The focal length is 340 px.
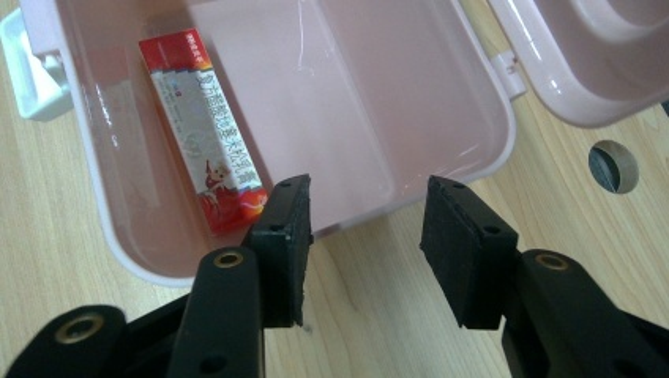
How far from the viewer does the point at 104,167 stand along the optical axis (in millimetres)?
113

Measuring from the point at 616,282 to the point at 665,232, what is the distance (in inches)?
2.84

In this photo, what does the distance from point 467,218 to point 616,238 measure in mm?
294

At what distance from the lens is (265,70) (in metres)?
0.267

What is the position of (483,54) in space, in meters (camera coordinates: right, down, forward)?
(0.065, -0.058, 0.147)

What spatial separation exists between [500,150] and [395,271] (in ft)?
0.445

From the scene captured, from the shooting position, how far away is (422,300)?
0.247m

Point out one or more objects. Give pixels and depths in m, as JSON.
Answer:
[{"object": "red carton", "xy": [209, 131], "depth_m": 0.222}]

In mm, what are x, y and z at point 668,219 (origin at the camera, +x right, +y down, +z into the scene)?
(293, 27, 299)

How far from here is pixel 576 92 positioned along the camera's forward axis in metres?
0.125

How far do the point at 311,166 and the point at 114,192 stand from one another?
0.153 m

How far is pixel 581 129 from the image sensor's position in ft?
1.005

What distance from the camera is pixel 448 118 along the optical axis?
0.585 ft

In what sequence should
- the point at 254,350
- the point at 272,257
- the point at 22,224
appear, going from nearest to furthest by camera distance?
1. the point at 254,350
2. the point at 272,257
3. the point at 22,224

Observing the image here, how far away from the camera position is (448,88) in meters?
0.173

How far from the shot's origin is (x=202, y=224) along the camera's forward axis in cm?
22.0

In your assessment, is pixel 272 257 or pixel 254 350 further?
pixel 272 257
